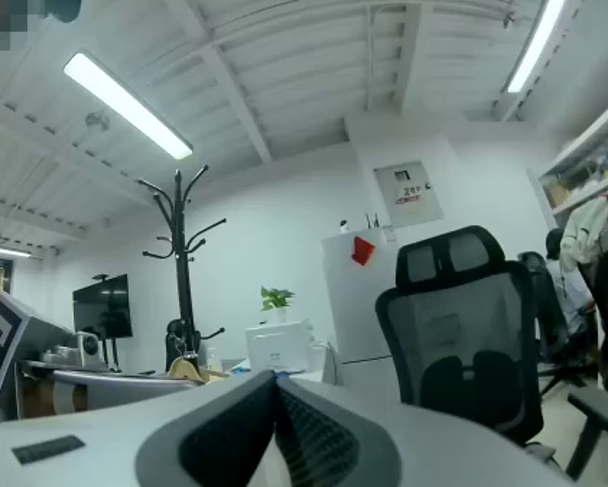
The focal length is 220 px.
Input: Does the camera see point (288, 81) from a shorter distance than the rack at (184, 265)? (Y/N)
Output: N
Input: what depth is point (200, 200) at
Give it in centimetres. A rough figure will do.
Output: 236cm
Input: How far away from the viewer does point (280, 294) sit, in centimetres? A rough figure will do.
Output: 124cm
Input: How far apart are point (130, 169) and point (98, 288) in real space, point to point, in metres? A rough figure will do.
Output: 1.49m
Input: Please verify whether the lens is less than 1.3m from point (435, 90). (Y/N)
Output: N
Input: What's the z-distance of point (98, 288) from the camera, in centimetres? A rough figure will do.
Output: 189cm
